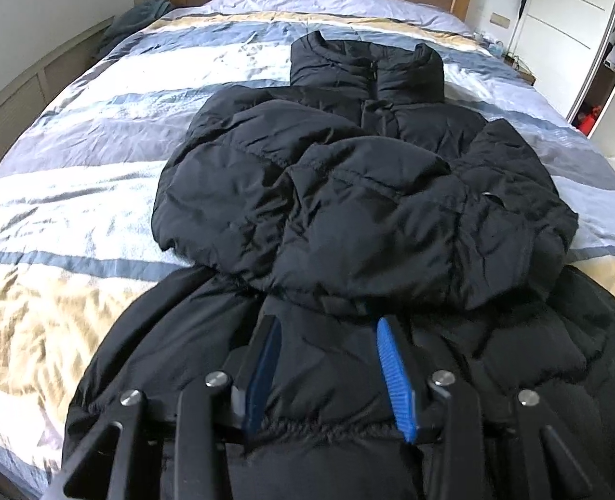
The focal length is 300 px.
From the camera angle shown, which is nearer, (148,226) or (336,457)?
(336,457)

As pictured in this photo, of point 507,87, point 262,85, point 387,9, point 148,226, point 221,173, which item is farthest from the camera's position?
point 387,9

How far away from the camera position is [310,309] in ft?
0.66

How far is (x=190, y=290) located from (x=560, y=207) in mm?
386

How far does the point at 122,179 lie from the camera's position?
35.2cm

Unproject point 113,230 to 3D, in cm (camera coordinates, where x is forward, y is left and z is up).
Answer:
(30.1, 23.5, 2.2)

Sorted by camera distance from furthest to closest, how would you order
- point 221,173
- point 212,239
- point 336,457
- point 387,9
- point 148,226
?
point 387,9
point 148,226
point 221,173
point 212,239
point 336,457

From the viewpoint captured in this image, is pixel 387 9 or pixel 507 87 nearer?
pixel 507 87

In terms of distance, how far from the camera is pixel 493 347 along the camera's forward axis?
0.18 m

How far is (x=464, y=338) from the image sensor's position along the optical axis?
0.19m

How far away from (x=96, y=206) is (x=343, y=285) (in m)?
0.35

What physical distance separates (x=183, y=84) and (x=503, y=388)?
0.72 meters

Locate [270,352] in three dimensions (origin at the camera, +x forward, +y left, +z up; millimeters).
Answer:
(99, 13, -36)

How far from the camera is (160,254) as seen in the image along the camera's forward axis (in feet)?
0.94

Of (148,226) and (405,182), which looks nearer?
(405,182)

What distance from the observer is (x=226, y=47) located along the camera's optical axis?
0.68 metres

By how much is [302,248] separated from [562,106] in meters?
1.97

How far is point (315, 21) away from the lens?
943 mm

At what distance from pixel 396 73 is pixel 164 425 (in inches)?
21.23

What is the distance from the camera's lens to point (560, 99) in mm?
1108

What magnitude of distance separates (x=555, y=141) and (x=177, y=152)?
78.7 cm

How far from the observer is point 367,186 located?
0.22 meters

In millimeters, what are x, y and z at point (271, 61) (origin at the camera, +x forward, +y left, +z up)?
(604, 94, 449)
